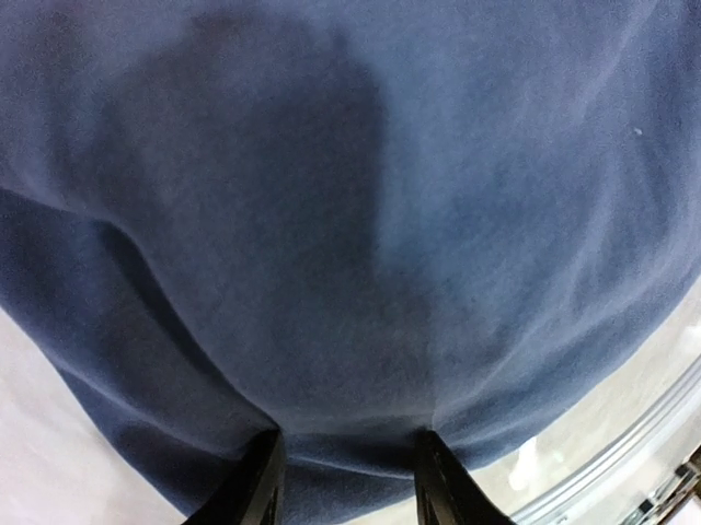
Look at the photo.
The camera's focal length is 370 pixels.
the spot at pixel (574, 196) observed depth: 8.7cm
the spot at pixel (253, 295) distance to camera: 7.3cm
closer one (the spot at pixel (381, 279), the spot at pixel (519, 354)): the spot at pixel (381, 279)
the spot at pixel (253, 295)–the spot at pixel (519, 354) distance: 8.0cm
